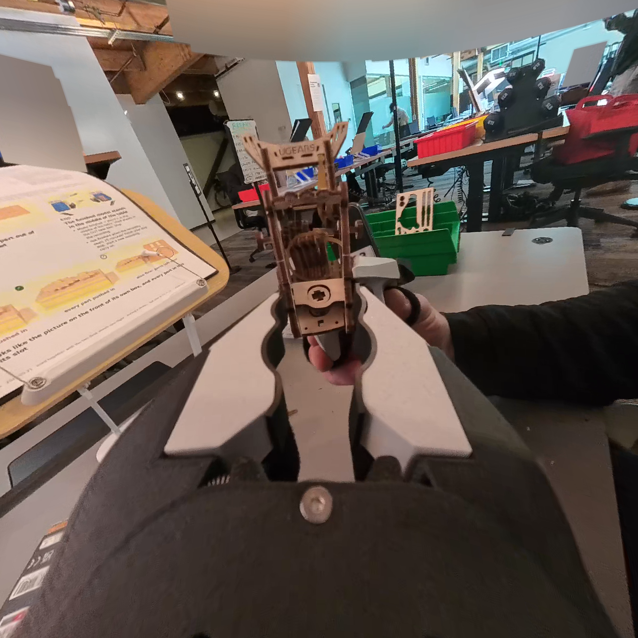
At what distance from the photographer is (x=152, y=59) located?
4.94 meters

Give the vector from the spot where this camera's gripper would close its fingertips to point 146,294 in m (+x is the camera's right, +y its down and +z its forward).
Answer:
(-0.219, -0.015, 0.187)

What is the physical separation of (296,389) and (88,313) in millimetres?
270

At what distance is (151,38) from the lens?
3711 mm

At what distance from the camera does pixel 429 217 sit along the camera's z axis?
2.215 ft

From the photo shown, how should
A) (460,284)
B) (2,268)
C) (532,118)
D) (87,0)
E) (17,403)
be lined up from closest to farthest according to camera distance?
(17,403), (2,268), (460,284), (532,118), (87,0)

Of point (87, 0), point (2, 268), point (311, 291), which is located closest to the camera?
point (311, 291)

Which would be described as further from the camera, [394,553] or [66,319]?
[66,319]

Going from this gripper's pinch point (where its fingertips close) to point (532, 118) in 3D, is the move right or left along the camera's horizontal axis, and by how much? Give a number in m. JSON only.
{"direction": "right", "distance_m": 1.088}

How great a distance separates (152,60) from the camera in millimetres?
4955

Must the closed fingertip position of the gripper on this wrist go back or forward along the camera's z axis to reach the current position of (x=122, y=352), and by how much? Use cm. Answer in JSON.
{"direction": "forward", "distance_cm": 14.7}

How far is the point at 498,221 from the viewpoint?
8.239 feet

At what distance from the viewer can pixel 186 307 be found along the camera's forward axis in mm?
356

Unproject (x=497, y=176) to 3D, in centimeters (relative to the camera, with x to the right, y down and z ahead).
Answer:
(152.4, -121.8, 228.3)

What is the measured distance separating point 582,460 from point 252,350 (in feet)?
1.04

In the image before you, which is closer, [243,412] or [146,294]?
[243,412]

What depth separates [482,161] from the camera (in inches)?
60.44

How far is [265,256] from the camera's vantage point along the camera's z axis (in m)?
3.54

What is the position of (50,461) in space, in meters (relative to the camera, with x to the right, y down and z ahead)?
(-0.410, 0.216, 0.407)

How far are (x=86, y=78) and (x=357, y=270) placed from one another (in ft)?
17.62

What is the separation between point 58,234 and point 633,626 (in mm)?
617

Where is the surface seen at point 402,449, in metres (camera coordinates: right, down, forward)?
(0.020, 0.031, 0.063)

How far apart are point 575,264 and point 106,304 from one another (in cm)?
73.2

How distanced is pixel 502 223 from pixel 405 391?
307.6 centimetres

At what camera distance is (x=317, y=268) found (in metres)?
0.14

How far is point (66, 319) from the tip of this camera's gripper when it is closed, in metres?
0.30
